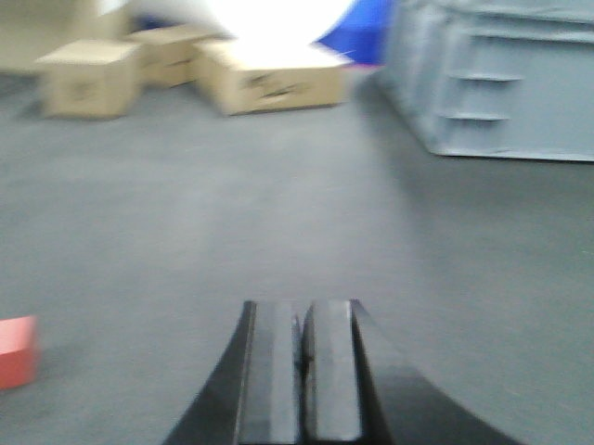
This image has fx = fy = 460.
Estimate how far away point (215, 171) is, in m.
0.651
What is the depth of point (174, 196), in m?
0.581
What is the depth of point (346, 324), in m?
0.096
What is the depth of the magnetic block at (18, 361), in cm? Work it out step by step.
True size: about 4.7 cm
Endpoints: (18, 318), (18, 386)
Size in pixels = 386 - 318 = 68 px
Depth = focal length * true size / size in pixels = 460 * 4.7 / 68 = 31.8 cm
